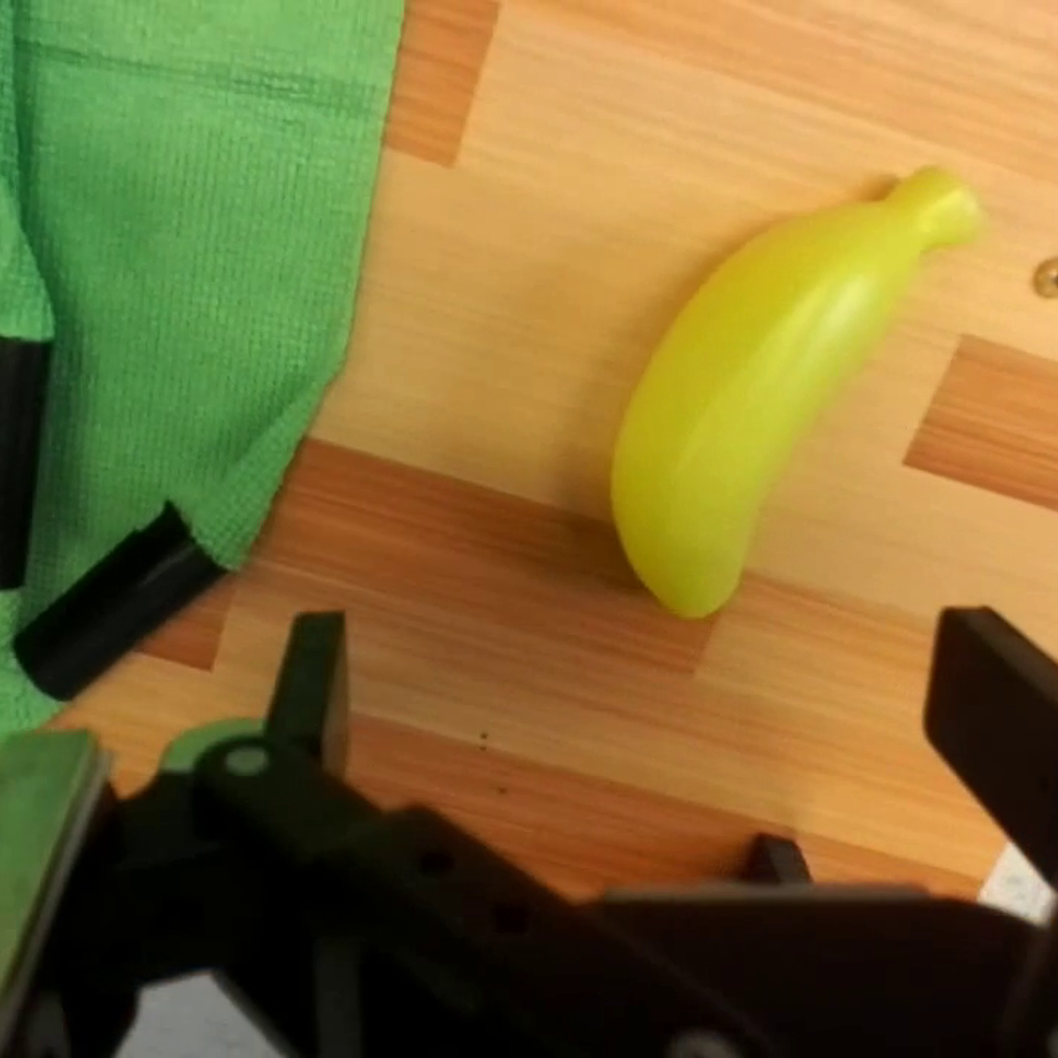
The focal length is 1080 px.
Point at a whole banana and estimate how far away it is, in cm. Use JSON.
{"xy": [772, 413], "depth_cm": 19.3}
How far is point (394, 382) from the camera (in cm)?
22.5
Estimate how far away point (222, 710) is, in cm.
24.7
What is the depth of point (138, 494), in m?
0.23
